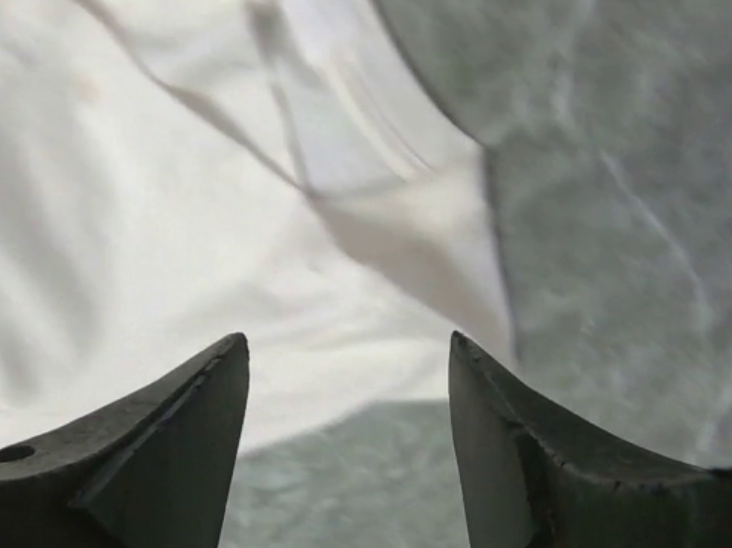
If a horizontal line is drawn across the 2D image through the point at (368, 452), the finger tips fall above it.
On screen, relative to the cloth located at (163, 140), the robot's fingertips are lower.
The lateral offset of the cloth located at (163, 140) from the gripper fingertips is 8.3 cm left.
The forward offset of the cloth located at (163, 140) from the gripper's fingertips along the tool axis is 12.4 cm.
